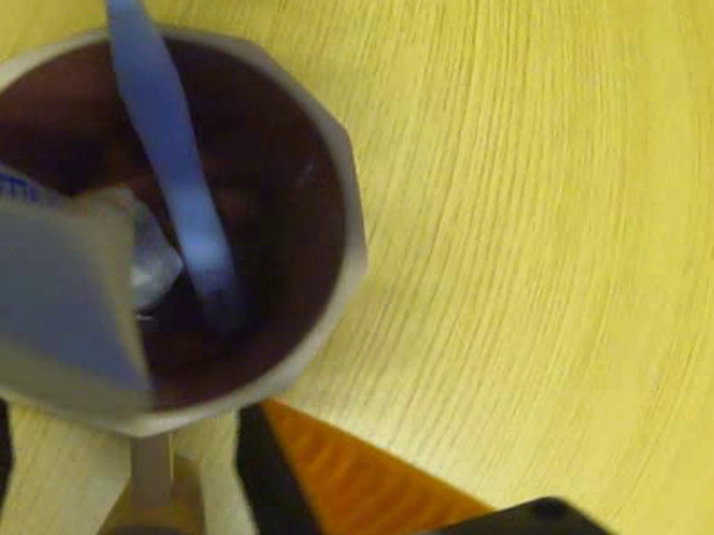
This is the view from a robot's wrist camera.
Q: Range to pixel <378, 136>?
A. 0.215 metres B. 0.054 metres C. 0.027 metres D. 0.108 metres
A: A
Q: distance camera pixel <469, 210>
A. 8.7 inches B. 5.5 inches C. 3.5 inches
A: A
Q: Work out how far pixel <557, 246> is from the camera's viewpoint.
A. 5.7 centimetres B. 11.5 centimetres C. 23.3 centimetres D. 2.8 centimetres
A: C
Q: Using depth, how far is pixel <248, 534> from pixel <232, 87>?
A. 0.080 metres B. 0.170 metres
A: B
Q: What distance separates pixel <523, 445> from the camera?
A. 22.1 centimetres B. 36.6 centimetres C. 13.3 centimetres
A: A
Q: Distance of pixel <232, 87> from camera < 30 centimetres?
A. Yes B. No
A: A
